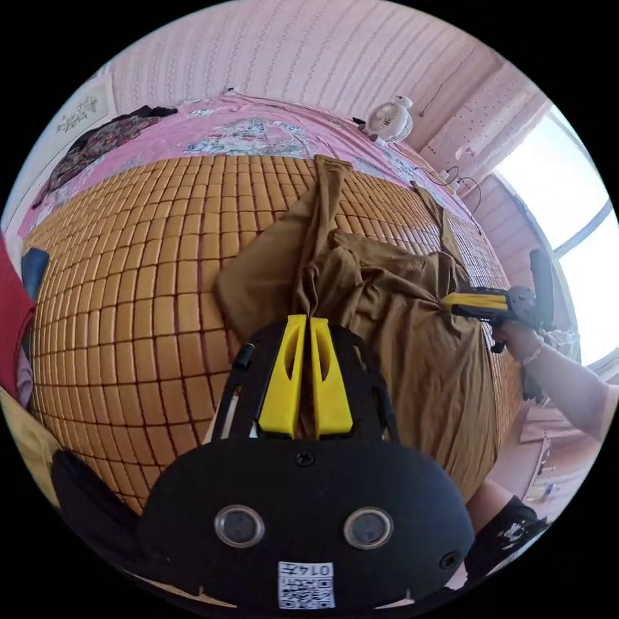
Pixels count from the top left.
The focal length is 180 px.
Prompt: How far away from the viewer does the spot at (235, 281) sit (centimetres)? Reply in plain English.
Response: Close to 17.2 centimetres.

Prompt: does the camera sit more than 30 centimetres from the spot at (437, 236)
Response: yes

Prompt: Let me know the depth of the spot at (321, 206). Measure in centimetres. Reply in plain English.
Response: About 24.9 centimetres.

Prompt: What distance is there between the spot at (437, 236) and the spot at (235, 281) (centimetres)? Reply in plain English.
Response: My estimate is 49.6 centimetres.

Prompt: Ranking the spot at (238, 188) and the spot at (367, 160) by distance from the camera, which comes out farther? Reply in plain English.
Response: Looks like the spot at (367, 160).

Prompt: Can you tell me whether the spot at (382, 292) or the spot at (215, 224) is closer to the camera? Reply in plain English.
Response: Going with the spot at (215, 224).

